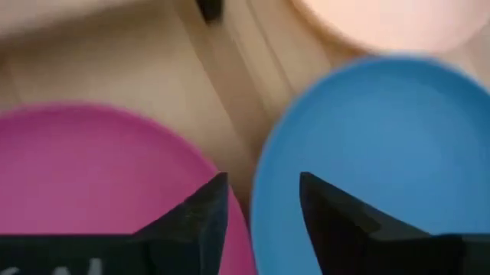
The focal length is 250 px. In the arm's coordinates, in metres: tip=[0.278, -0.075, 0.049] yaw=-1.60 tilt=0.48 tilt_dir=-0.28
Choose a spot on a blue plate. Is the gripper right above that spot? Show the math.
Blue plate: pixel (383, 130)
Spot straight below the gripper: (247, 175)
Offset right in the image ≈ 0.104 m
Offset up in the image ≈ 0.033 m
Image right, in the arm's axes = (cos(yaw), sin(yaw)) = (cos(-1.60), sin(-1.60)) = (-0.029, -1.000)
Image up, in the arm's axes = (-sin(yaw), cos(yaw)) = (1.000, -0.029)
Move = offset right × image right + offset up × image up = 0.104 × (-0.029, -1.000) + 0.033 × (1.000, -0.029) = (0.030, -0.105) m
New position = tip + move = (0.278, -0.075) + (0.030, -0.105) = (0.308, -0.180) m
Length of the move = √(0.030² + (-0.105)²) = 0.109 m
Lined up (within 0.02 m)? 0.109 ≥ 0.02, so no
